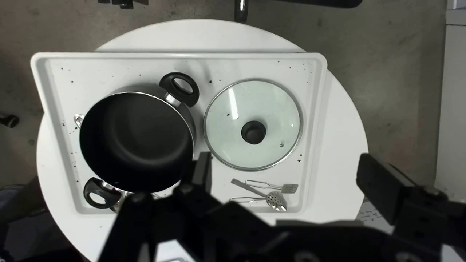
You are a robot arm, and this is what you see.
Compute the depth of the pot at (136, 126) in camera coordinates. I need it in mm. I'd say 681 millimeters.
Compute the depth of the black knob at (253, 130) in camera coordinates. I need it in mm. I'd say 636 millimeters.
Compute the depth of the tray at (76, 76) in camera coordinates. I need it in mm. I'd say 623 millimeters.
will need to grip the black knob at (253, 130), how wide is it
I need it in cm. I'd put it at 6.1 centimeters.
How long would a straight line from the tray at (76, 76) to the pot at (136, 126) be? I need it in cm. Looks like 17.5 centimeters.
